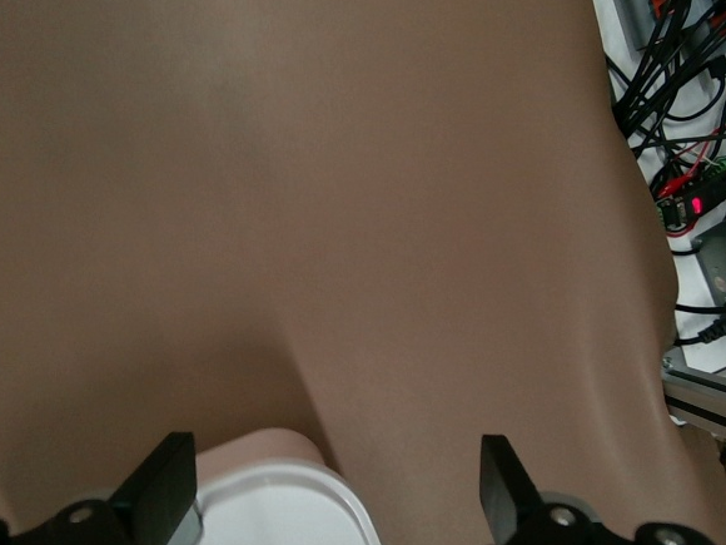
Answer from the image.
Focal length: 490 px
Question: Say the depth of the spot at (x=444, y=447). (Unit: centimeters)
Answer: 45.1 cm.

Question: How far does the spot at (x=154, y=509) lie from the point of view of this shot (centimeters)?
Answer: 12.2 cm.

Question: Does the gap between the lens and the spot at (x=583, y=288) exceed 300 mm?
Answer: Yes.

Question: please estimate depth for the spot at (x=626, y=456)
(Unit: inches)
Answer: 19.0 in.

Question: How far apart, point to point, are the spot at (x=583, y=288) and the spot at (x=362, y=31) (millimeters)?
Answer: 316 mm.

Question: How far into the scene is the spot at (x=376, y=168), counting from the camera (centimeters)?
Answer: 43.1 cm.

